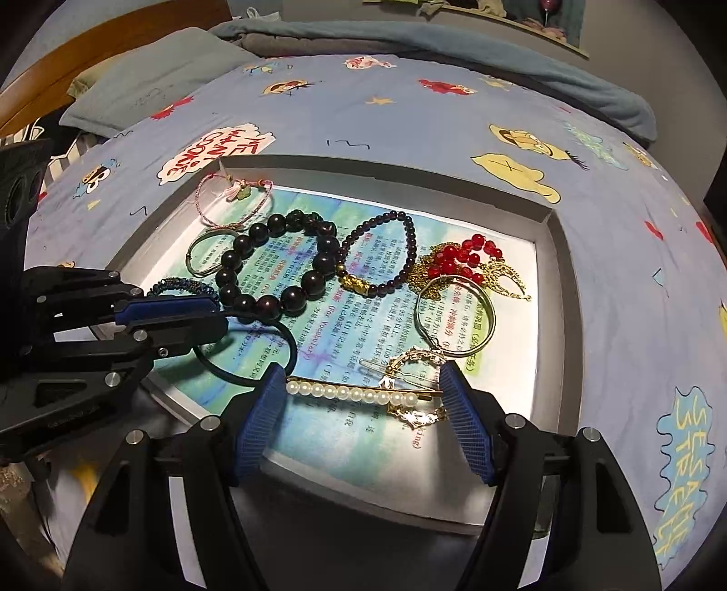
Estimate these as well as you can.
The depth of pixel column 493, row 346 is 13.6 cm.
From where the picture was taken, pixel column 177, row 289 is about 17.0 cm away.
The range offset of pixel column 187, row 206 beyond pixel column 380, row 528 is 11.8 cm.
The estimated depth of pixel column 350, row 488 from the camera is 10.0 cm.
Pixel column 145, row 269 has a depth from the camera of 18.0 cm.
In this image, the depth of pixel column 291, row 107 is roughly 37.0 cm.
